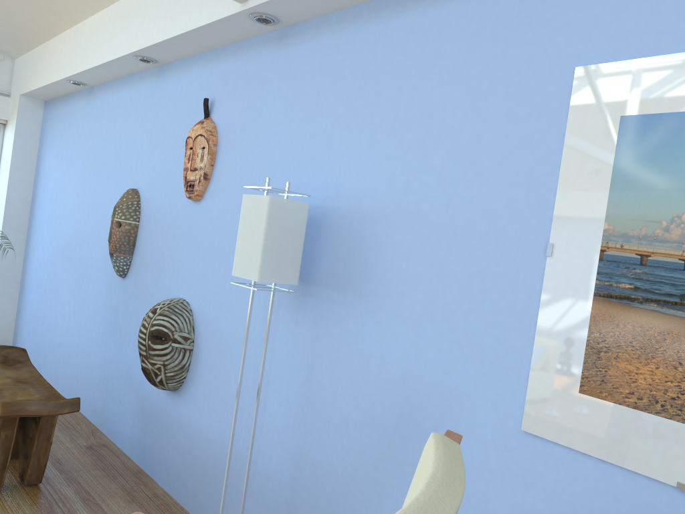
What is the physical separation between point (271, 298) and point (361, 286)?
1.24 feet

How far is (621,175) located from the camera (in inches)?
55.0

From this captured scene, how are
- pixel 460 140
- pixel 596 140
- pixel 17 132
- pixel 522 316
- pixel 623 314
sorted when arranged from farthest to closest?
pixel 17 132 > pixel 460 140 > pixel 522 316 > pixel 596 140 > pixel 623 314

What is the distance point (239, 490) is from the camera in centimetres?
245

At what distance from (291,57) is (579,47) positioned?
1286 millimetres

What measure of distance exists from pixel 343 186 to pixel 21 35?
3905 millimetres

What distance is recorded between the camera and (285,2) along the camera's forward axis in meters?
2.26

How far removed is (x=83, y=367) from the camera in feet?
12.8

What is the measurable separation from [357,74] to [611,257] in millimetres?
1152

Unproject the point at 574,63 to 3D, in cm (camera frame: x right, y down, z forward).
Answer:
(60, -49, 152)

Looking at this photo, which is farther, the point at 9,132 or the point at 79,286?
the point at 9,132

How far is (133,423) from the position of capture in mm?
3258

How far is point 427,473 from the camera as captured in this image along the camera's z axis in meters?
0.97

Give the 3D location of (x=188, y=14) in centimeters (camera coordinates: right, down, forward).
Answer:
(-72, -113, 277)

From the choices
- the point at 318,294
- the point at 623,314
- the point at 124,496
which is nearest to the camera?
the point at 623,314

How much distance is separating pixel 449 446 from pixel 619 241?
660mm

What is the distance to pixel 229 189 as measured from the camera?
2736 mm

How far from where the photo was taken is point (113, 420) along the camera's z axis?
346 centimetres

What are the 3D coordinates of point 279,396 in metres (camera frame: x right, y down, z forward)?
(-0.25, 0.54, 2.31)

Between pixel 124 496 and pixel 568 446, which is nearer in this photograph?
pixel 568 446

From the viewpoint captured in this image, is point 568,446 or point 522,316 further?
point 522,316

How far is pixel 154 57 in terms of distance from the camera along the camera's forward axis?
3.28 metres

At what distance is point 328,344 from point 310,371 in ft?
0.47
